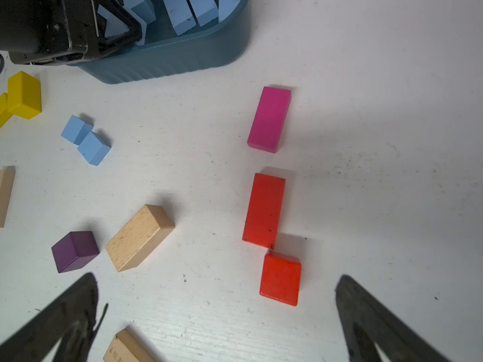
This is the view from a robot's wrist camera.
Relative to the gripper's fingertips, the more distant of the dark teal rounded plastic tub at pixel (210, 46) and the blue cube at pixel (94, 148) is the blue cube.
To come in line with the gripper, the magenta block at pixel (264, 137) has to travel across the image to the left.
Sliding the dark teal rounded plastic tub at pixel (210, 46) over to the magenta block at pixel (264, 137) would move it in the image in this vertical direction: down.
